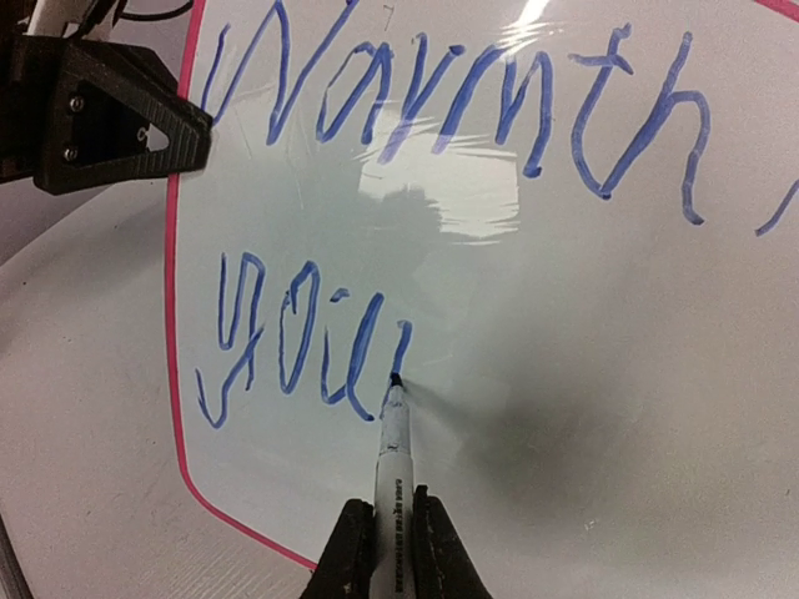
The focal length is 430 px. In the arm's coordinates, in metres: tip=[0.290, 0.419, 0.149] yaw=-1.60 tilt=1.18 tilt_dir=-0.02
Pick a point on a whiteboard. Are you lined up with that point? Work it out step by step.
Whiteboard: pixel (519, 205)
Where the gripper would land if it went straight down: (399, 515)
Gap right in the picture ≈ 0.035 m
Gap up in the picture ≈ 0.071 m
Picture right, in the arm's axes = (cos(yaw), sin(yaw)) = (cos(-1.60), sin(-1.60)) = (-0.029, -1.000)
Picture up, in the arm's axes = (-sin(yaw), cos(yaw)) = (1.000, -0.029)
Move = gap right · picture right + gap up · picture up = 0.035 · (-0.029, -1.000) + 0.071 · (1.000, -0.029) = (0.070, -0.037) m
Goal = tip + move = (0.290, 0.419) + (0.070, -0.037) = (0.360, 0.382) m
Length of the move = √(0.070² + (-0.037)²) = 0.079 m
Lined up (within 0.02 m)? 0.079 ≥ 0.02, so no
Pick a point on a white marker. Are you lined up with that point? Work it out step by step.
White marker: pixel (392, 579)
Where the gripper would land if it went straight down: (399, 515)
Gap right in the picture ≈ -0.002 m
Gap up in the picture ≈ -0.016 m
Picture right, in the arm's axes = (cos(yaw), sin(yaw)) = (cos(-1.60), sin(-1.60)) = (-0.029, -1.000)
Picture up, in the arm's axes = (-sin(yaw), cos(yaw)) = (1.000, -0.029)
Move = gap right · picture right + gap up · picture up = -0.002 · (-0.029, -1.000) + (-0.016) · (1.000, -0.029) = (-0.016, 0.002) m
Goal = tip + move = (0.290, 0.419) + (-0.016, 0.002) = (0.274, 0.421) m
Length of the move = √((-0.016)² + 0.002²) = 0.016 m
Lined up (within 0.02 m)? 0.016 < 0.02, so yes
